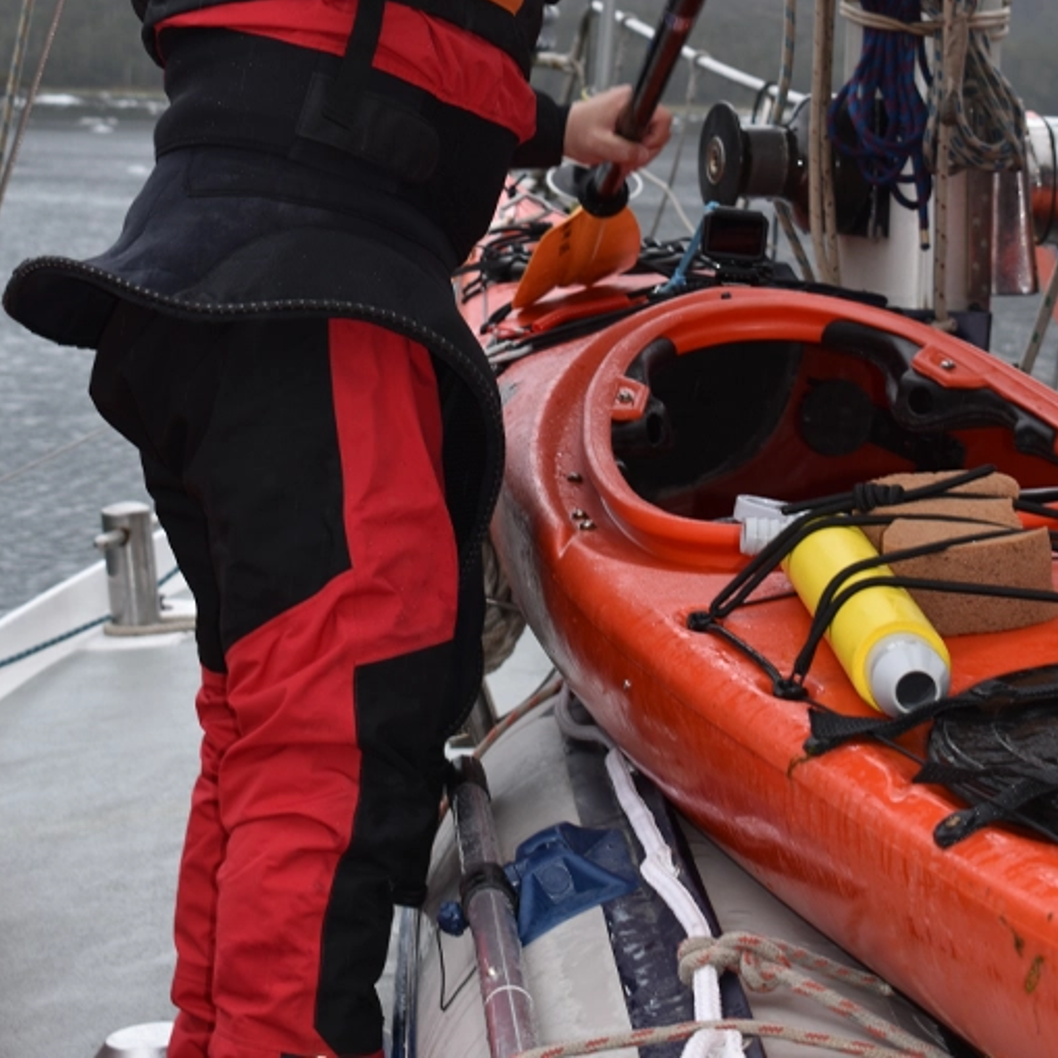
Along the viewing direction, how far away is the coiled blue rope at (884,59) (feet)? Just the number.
14.3

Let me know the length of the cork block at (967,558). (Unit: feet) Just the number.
0.8

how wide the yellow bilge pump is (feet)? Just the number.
0.3

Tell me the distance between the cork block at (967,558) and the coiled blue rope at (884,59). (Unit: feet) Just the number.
6.2

